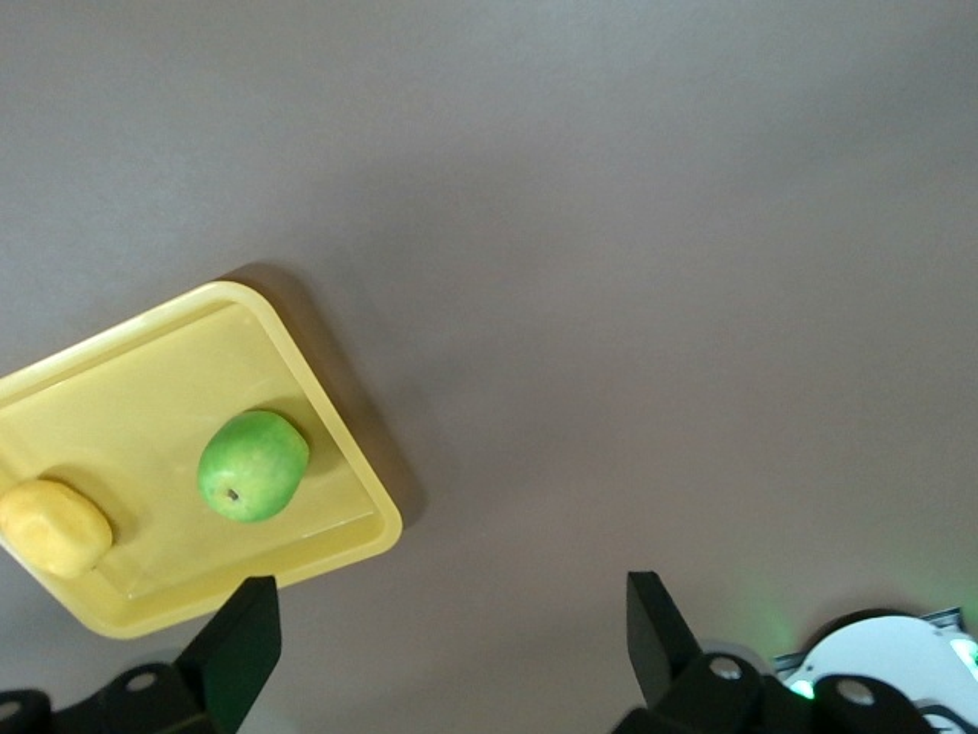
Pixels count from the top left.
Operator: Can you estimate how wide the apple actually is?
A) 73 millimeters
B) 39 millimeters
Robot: A
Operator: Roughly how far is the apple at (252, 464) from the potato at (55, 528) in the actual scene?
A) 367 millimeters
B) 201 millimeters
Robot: B
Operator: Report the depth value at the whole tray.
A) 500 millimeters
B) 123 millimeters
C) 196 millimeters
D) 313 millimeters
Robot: A
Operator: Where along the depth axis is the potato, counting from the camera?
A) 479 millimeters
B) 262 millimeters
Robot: A
